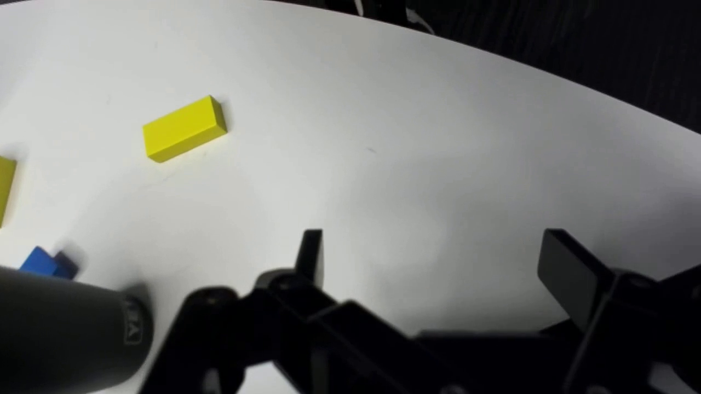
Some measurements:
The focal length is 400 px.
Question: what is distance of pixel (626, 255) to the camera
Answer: 21.1 centimeters

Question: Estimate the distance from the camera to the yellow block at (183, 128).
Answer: 29.3 centimeters

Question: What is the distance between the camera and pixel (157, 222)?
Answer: 28.7 centimeters

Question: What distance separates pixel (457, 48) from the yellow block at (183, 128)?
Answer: 20.3 centimeters

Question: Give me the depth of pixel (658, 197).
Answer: 21.7 centimeters

